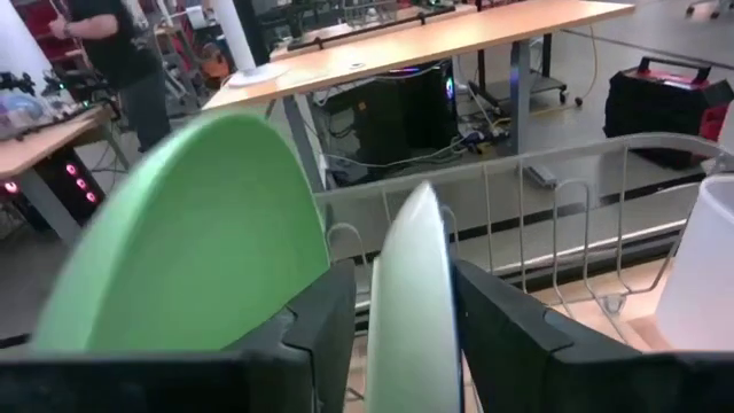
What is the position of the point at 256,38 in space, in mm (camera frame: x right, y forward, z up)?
(-524, 1699, 789)

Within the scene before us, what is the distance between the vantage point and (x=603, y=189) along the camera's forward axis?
1.825 m

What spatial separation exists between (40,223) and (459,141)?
117.50 inches

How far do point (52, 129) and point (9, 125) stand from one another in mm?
211

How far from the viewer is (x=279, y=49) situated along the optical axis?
7.283 feet

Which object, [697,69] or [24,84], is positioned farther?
[24,84]

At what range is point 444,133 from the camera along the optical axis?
2.439 metres

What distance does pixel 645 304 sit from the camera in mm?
317

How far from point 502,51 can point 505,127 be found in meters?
0.824

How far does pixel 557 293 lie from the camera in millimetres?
342

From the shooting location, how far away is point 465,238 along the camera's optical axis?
68.27 inches

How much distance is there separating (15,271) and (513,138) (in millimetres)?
3110

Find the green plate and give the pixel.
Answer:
(189,230)

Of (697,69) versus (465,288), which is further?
(697,69)

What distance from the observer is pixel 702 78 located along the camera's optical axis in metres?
1.680

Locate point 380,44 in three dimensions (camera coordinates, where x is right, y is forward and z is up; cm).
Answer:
(5.1, 189.5, 84.8)

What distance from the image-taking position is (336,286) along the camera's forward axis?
0.279 ft

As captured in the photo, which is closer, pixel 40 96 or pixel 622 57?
pixel 40 96
